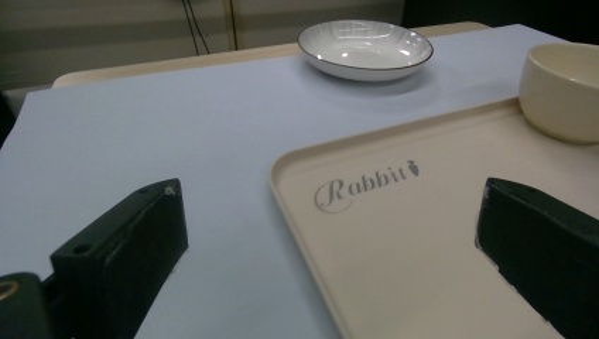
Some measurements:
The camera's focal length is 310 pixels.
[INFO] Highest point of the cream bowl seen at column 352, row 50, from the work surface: 3 cm.
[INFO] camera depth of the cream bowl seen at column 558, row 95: 27 cm.
